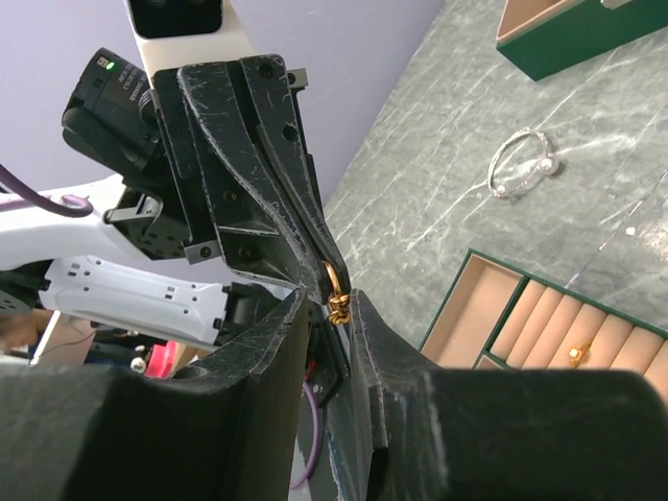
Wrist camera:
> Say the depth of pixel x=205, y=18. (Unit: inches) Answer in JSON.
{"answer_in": 7.7}
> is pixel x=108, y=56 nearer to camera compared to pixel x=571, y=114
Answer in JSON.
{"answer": true}
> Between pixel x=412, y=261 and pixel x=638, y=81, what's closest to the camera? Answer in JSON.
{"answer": "pixel x=638, y=81"}
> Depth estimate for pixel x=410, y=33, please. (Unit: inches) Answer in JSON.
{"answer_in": 27.5}
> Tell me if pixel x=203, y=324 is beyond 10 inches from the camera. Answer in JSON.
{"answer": true}
